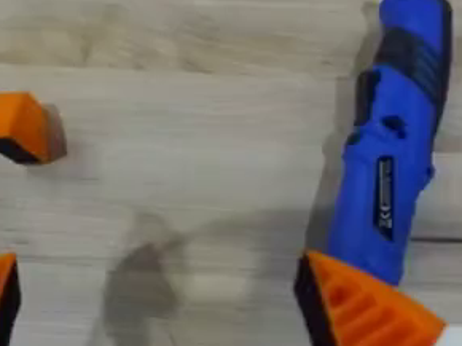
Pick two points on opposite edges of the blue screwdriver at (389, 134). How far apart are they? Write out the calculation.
Physical size ≈ 4.7 cm
Edge pixels: (354, 127), (434, 143)
Size in the image = √((434 - 354)² + (143 - 127)²) = 82 px
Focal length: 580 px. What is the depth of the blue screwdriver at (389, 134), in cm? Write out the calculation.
Distance from the camera = focal length · physical size / size in the image = 580 · 4.7 / 82 = 33.2 cm
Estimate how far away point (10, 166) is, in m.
0.404
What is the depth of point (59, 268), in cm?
39.9
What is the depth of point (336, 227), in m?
0.359
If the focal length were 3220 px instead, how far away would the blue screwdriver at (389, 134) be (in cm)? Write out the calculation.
Distance from the camera = focal length · physical size / size in the image = 3220 · 4.7 / 82 = 184.6 cm
